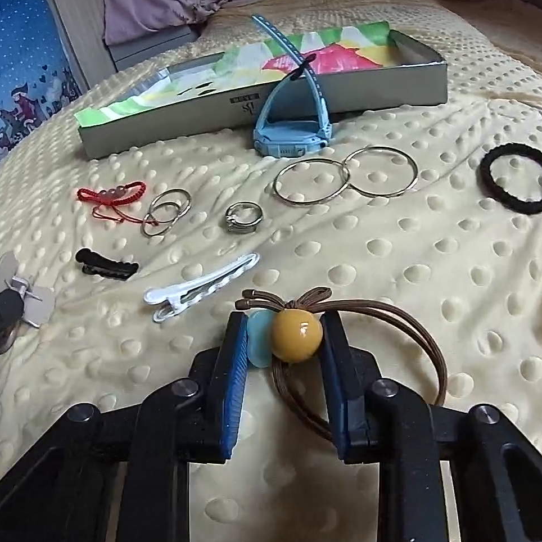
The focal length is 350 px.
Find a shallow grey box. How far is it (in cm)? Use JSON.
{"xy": [418, 81], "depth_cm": 23.1}
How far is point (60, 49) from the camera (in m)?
0.970
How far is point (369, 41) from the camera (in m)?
0.408
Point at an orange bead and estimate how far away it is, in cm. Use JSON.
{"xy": [297, 333], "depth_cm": 10.4}
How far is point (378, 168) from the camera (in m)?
0.194
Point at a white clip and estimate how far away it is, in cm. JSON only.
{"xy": [175, 300], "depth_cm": 14.9}
